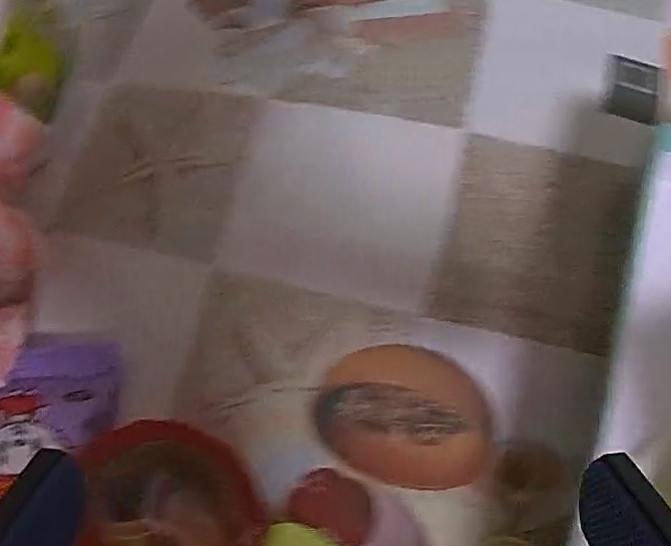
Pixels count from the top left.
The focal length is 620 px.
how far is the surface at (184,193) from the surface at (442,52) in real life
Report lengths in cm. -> 9.9
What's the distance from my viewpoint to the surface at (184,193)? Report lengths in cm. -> 19.8
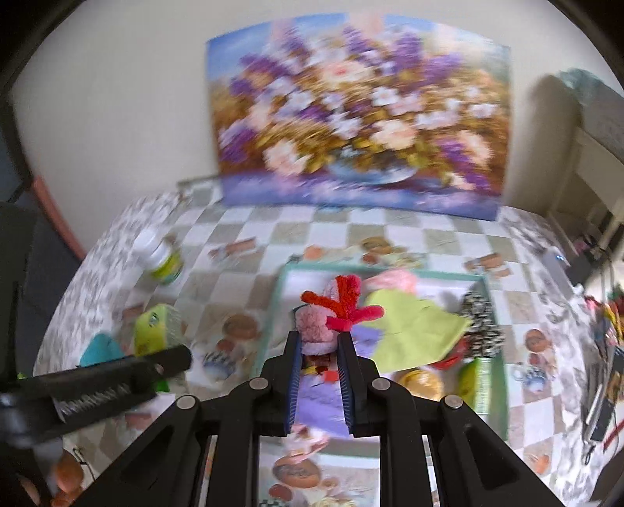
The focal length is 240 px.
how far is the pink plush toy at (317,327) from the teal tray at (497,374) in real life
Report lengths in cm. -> 25.6
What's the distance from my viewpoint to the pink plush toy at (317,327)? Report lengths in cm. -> 11.7
